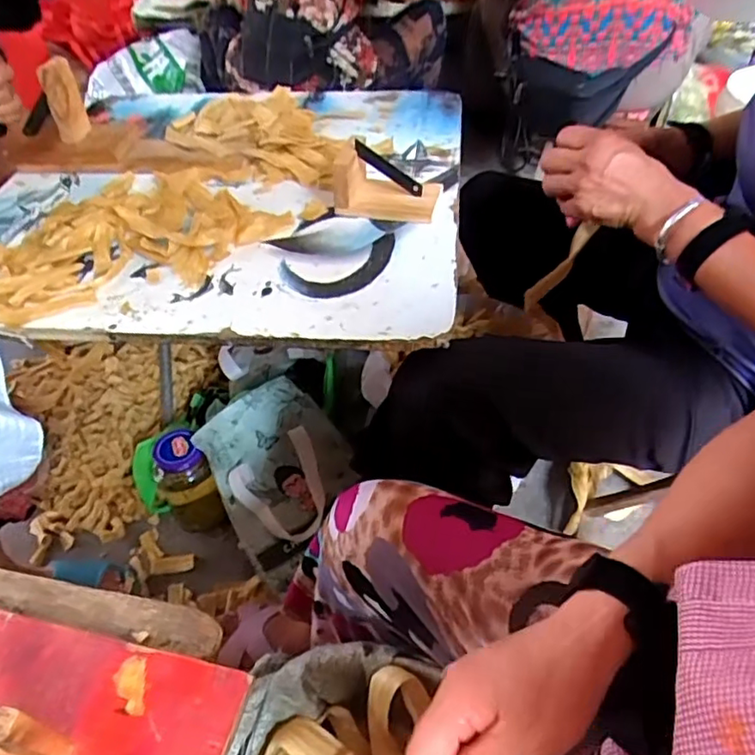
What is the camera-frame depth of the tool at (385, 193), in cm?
69.0
